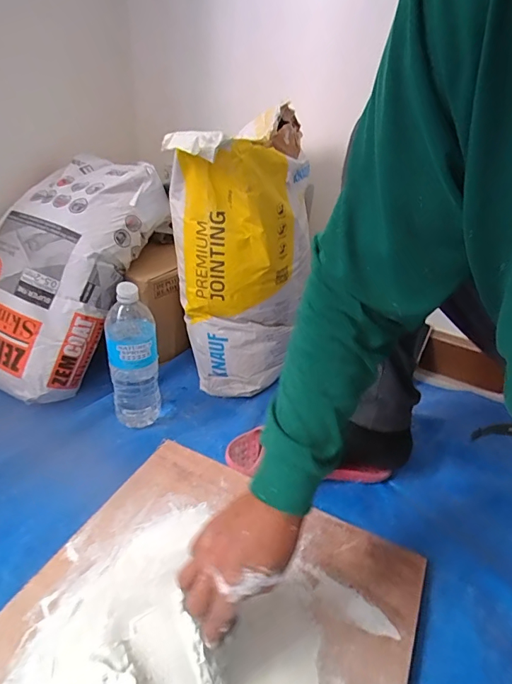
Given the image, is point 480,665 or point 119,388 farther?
point 119,388

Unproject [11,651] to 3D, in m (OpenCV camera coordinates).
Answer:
(-0.255, 0.323, 0.444)

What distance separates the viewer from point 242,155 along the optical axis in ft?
1.98

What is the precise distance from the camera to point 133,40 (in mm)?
958

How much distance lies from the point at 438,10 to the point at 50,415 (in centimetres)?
77.2

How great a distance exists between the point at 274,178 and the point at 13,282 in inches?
19.16

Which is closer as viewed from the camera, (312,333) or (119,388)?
(312,333)

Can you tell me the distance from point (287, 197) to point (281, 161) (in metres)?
0.06

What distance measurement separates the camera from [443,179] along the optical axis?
0.888ft

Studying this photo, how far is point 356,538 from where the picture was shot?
58.6 cm

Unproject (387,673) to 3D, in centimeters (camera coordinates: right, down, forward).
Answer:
(14.1, 35.3, 45.5)

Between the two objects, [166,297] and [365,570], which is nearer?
[365,570]

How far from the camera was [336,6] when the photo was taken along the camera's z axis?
0.96 metres

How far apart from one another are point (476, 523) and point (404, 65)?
0.62m

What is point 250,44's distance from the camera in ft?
3.48

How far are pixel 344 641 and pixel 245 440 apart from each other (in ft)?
1.06

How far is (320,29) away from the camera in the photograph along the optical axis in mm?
969

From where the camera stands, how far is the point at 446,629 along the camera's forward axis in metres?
0.50

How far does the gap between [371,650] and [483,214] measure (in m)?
0.47

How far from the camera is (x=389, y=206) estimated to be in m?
0.31

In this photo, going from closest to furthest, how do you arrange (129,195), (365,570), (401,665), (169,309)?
(401,665) → (365,570) → (129,195) → (169,309)

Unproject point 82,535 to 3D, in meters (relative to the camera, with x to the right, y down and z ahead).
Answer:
(-0.227, 0.252, 0.556)

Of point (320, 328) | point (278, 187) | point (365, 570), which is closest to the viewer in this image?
point (320, 328)
